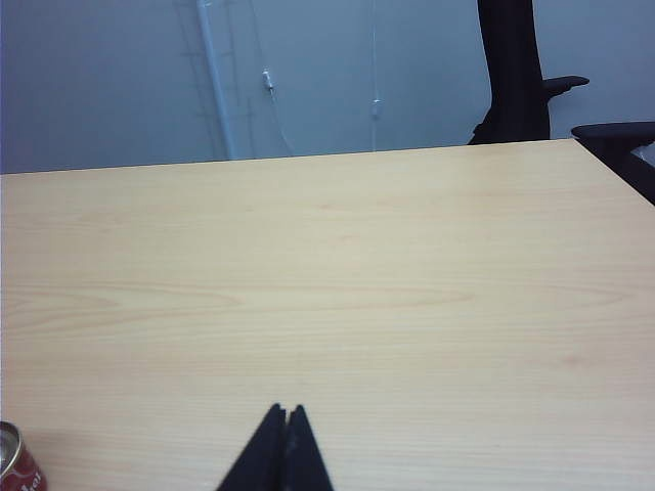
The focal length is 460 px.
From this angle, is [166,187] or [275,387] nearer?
[275,387]

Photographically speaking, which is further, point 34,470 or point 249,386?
point 249,386

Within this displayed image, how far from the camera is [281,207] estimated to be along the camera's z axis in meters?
0.581

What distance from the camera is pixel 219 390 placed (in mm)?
318

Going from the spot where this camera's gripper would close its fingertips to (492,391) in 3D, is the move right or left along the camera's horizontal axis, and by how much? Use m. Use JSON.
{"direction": "right", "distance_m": 0.111}

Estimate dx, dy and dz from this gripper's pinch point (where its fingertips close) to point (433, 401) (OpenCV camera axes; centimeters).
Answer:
(7.2, 6.3, 20.0)

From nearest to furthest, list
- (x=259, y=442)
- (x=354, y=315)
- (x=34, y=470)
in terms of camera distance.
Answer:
(x=259, y=442), (x=34, y=470), (x=354, y=315)

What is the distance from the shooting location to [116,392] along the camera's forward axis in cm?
32.4

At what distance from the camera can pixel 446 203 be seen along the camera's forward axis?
0.552m

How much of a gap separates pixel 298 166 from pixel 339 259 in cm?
28.9

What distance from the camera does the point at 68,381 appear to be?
13.28 inches

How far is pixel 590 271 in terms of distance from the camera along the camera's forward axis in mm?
407

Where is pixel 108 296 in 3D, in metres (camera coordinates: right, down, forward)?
(-0.208, 0.048, 0.433)

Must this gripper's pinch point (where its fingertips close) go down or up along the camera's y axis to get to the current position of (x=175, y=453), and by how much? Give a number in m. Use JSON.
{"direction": "down", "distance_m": 0.087}

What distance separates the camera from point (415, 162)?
2.249 ft

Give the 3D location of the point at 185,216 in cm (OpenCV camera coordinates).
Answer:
(-18.4, -3.4, 58.0)

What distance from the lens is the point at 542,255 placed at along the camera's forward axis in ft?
1.432

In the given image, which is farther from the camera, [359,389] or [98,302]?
[98,302]

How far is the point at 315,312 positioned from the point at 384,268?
8.8 cm

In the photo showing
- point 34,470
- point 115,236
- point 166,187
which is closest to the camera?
point 34,470

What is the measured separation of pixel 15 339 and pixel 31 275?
0.114 m

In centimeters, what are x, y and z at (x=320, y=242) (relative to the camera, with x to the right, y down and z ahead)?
(-1.3, -0.1, 48.9)

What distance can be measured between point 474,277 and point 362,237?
0.422 feet

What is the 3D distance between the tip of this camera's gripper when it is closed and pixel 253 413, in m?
0.220

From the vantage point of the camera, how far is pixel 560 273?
40.9 centimetres

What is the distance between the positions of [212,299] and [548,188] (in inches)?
16.26

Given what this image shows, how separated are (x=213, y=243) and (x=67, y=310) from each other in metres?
0.152
